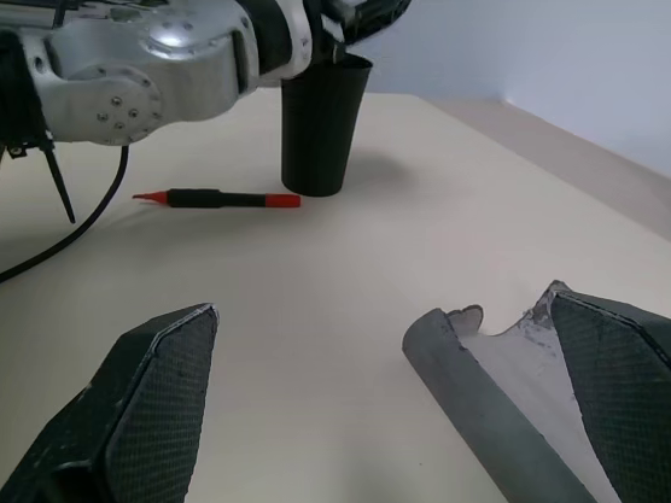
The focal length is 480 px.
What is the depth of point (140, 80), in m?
0.266
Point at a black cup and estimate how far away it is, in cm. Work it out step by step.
Position in the image: (325, 115)
Opposite edges: (298, 192), (330, 63)
Size in pixels = √((330 − 298)² + (192 − 63)²) = 133 px
Real size ≈ 11.5 cm
Distance from the camera = focal length × real size ÷ size in pixels = 480 × 11.5 ÷ 133 = 41.5 cm
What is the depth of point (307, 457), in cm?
22.2
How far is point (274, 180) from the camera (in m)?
0.461
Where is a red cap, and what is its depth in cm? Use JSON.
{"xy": [283, 200], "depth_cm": 41.6}
